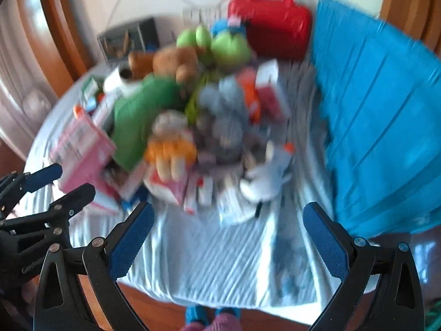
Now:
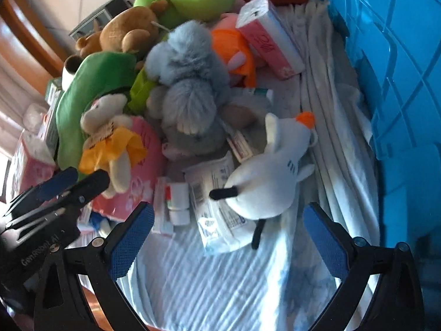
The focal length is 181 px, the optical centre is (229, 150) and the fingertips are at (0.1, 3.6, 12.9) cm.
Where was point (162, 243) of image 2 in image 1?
[186, 219]
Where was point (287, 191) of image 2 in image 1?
[276, 187]
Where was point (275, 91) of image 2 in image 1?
[271, 129]
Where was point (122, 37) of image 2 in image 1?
[176, 68]
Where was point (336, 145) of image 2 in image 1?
[306, 165]
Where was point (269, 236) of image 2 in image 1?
[263, 215]
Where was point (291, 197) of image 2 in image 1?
[278, 191]
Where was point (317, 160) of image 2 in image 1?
[294, 173]
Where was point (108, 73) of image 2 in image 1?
[168, 94]
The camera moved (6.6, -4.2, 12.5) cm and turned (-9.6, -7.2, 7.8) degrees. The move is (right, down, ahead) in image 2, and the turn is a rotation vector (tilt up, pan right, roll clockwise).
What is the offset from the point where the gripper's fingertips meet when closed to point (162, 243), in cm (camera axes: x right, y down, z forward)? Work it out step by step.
In image 1: (186, 219)
Lens distortion: too large to triangulate
Depth ≈ 20.2 cm
Right of the camera ≈ -8.7 cm
Down from the camera ≈ 12.2 cm
From the fingertips = (right, down, depth) − fingertips = (-8.7, 12.2, 20.2) − (0.1, 3.6, 12.9) = (-8.8, 8.6, 7.3) cm
Between the fingers? no
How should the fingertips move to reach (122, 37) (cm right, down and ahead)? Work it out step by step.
In image 1: (176, 68)
Lens distortion: too large to triangulate
Depth ≈ 19.2 cm
Right of the camera ≈ -15.7 cm
Down from the camera ≈ -16.6 cm
From the fingertips = (right, down, depth) − fingertips = (-15.7, -16.6, 19.2) − (0.1, 3.6, 12.9) = (-15.8, -20.2, 6.3) cm
Between the fingers? no
